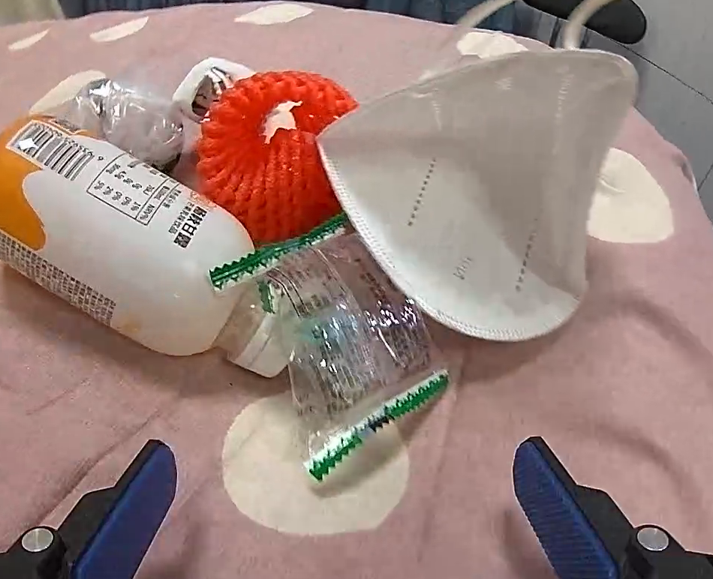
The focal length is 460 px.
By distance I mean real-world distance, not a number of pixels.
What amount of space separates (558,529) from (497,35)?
366 millimetres

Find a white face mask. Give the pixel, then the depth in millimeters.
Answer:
(488, 190), 164 millimeters

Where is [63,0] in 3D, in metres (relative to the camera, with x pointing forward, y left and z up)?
(1.413, 1.251, 1.293)

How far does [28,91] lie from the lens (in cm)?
32.1

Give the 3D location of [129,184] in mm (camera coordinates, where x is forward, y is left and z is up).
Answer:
(143, 78, 38)

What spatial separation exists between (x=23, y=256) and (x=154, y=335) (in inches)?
2.31

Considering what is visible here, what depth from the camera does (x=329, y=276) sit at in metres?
0.16

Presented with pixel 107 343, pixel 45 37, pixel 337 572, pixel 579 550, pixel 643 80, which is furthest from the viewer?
pixel 643 80

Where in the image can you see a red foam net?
(271,160)

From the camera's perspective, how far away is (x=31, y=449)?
12.0 cm

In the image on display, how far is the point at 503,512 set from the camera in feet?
0.41

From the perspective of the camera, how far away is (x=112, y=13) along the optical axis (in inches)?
18.55

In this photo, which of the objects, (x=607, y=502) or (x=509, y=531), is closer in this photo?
(x=607, y=502)

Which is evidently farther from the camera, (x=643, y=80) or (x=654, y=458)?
(x=643, y=80)

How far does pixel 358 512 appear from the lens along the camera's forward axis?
134mm

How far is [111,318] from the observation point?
0.15 m

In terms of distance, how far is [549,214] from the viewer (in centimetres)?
16.3

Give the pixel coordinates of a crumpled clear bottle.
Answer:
[128,118]

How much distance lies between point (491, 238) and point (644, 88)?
1.12 metres

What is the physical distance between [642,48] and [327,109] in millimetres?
1118
